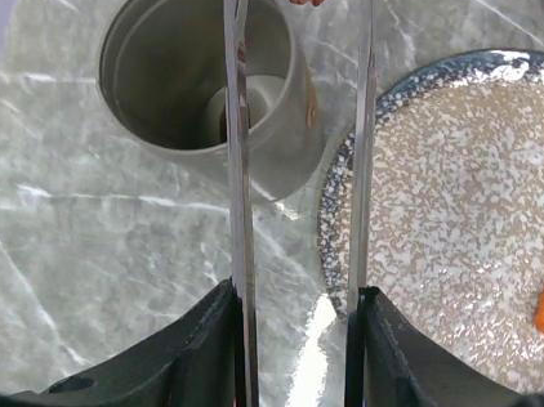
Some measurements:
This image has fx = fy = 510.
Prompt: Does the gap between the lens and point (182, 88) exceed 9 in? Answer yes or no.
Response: yes

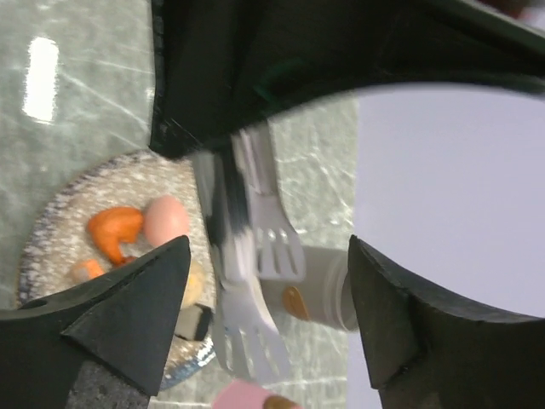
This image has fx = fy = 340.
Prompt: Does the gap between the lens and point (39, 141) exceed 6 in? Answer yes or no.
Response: yes

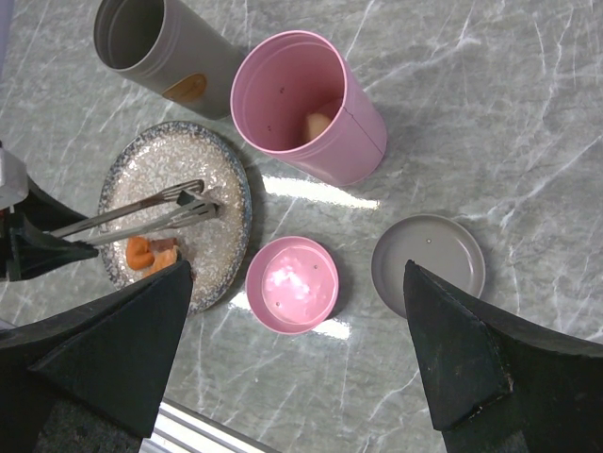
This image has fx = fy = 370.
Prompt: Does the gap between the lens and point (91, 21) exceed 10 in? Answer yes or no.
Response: yes

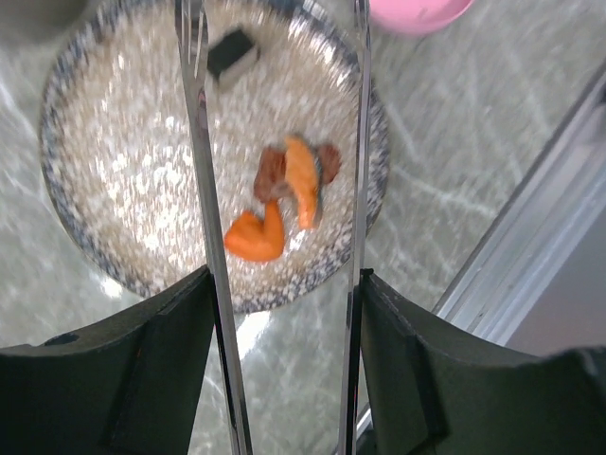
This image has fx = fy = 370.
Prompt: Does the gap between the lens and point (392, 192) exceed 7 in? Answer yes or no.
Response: yes

